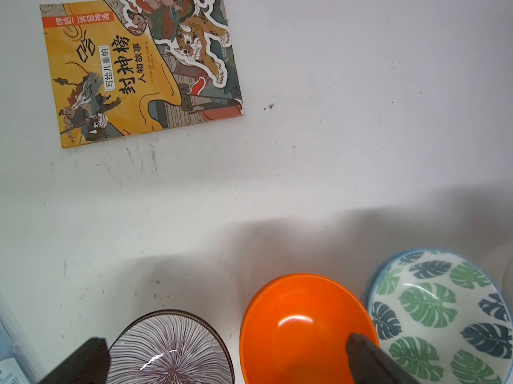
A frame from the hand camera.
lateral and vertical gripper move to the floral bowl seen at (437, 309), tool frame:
8.3 inches right and 4.4 inches down
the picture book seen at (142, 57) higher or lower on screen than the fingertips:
higher
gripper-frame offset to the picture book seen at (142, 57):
4.3 inches left, 4.1 inches up and 11.9 inches forward
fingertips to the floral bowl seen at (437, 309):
10.5 inches
